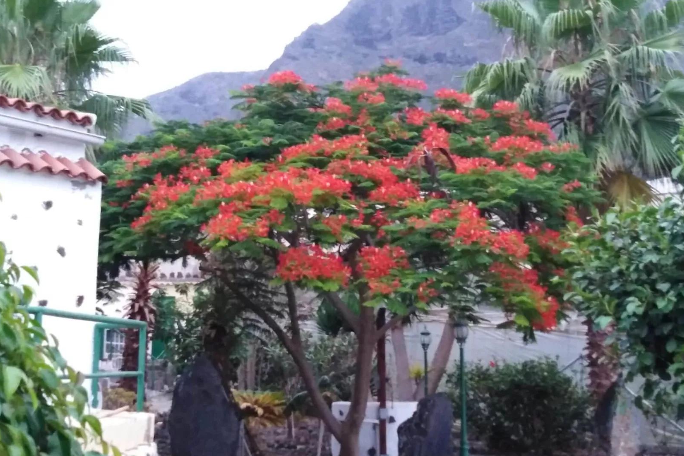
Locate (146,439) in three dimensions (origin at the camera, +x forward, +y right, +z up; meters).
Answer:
(4.87, -1.31, -1.41)

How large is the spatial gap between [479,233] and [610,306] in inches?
79.0

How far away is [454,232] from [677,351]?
279 cm

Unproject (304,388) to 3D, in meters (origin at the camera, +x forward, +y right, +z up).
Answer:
(15.94, -0.81, -3.52)

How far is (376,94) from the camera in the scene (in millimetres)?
9758

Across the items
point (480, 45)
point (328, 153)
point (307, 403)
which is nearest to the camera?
point (328, 153)

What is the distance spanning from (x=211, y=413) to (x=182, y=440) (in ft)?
1.51

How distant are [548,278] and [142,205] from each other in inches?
199

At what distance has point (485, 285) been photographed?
7.78 metres

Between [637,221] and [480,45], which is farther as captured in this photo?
[480,45]

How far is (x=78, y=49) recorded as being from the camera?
36.5 ft

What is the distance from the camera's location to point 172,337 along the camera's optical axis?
1518cm

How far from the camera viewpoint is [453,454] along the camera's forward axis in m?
14.0

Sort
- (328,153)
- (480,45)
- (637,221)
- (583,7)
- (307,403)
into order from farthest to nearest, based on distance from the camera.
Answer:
(480,45)
(307,403)
(583,7)
(328,153)
(637,221)

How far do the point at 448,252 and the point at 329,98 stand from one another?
3.44 metres

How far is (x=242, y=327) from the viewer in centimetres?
1372

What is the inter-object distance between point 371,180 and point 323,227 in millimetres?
929

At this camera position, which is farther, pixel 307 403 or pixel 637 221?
pixel 307 403

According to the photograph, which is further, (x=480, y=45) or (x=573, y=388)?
(x=480, y=45)

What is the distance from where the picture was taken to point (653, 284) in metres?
5.04

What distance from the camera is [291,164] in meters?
8.39

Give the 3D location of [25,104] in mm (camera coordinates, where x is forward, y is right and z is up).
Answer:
(5684, -2472, 962)

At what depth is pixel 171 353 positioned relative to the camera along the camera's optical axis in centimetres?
1556
